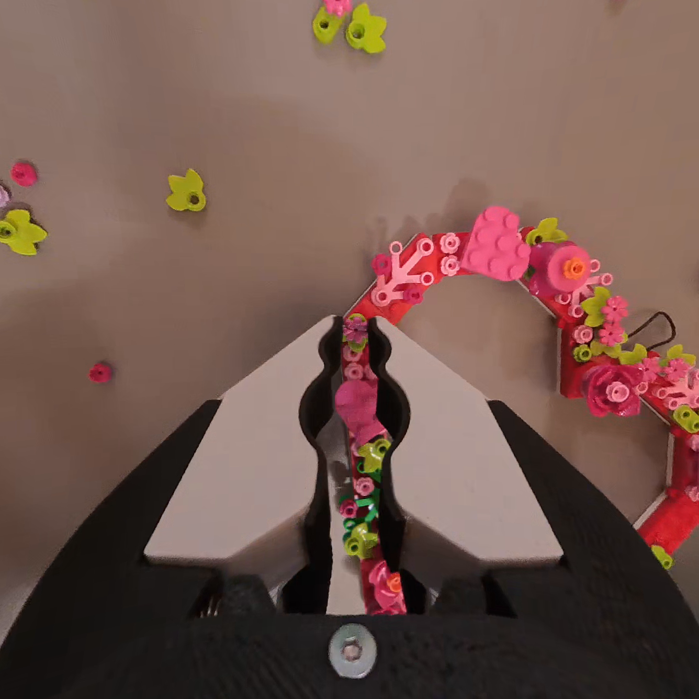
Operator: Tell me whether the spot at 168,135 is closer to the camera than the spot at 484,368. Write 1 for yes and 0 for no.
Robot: 1
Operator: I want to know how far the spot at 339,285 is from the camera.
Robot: about 6.7 in
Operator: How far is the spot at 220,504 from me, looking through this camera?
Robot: about 2.8 in
